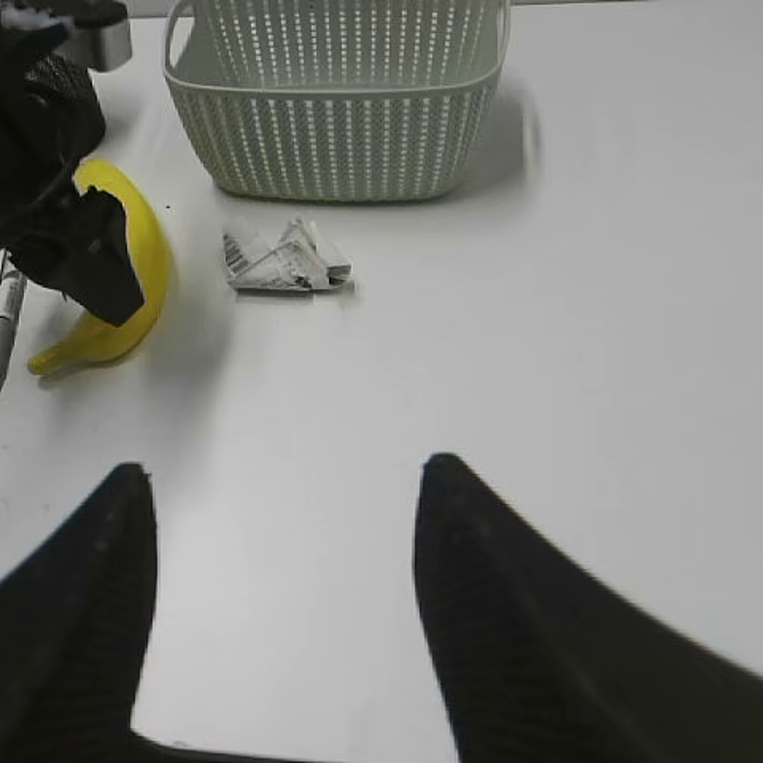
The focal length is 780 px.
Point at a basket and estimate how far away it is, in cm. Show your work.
Position in the image: (310, 99)
Opposite edges: (174, 100), (490, 100)
Apparent size = 490 − 174 = 316 px
Physical size ≈ 18.6 cm
Depth = focal length × physical size / apparent size = 780 × 18.6 / 316 = 45.9 cm
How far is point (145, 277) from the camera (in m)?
0.45
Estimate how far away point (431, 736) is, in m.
0.31
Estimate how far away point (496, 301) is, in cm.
44.7
